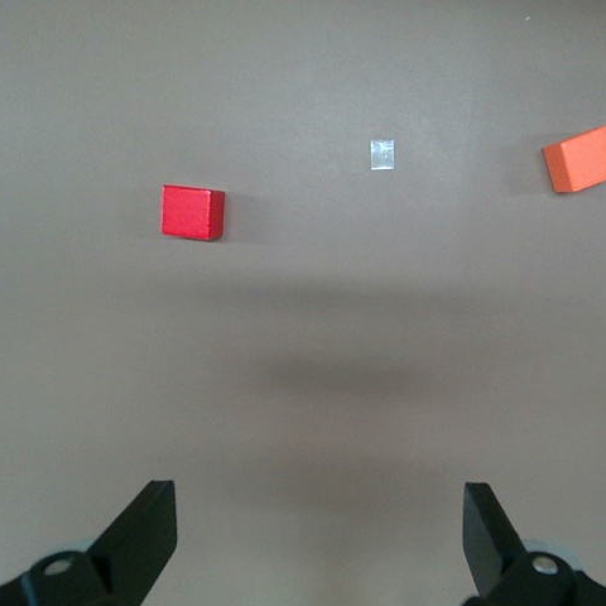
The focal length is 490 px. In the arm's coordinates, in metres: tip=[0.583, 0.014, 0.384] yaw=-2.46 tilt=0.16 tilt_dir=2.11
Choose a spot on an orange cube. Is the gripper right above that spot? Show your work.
Orange cube: at (582, 160)
Spot straight below the gripper: (350, 278)
Offset right in the picture: about 0.226 m
Offset up in the picture: about 0.119 m
Picture right, in the arm's axes = (cos(yaw), sin(yaw)) = (cos(-2.46), sin(-2.46)) = (-0.777, -0.630)
Picture up, in the arm's axes = (-sin(yaw), cos(yaw)) = (0.630, -0.777)
Move = offset right * picture right + offset up * picture up = 0.226 * (-0.777, -0.630) + 0.119 * (0.630, -0.777) = (-0.101, -0.235) m
Target = tip + move = (0.583, 0.014) + (-0.101, -0.235) = (0.482, -0.221) m
Length of the move = sqrt((-0.101)^2 + (-0.235)^2) = 0.256 m
Lined up (within 0.02 m)? 0.256 >= 0.02, so no
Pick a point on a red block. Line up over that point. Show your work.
Red block: at (192, 208)
Spot straight below the gripper: (350, 278)
Offset right in the picture: about -0.156 m
Offset up in the picture: about 0.082 m
Picture right, in the arm's axes = (cos(yaw), sin(yaw)) = (cos(-2.46), sin(-2.46)) = (-0.777, -0.630)
Picture up, in the arm's axes = (-sin(yaw), cos(yaw)) = (0.630, -0.777)
Move = offset right * picture right + offset up * picture up = -0.156 * (-0.777, -0.630) + 0.082 * (0.630, -0.777) = (0.173, 0.035) m
Target = tip + move = (0.583, 0.014) + (0.173, 0.035) = (0.756, 0.049) m
Length of the move = sqrt(0.173^2 + 0.035^2) = 0.177 m
Lined up before the move (within 0.02 m)? 0.177 >= 0.02, so no
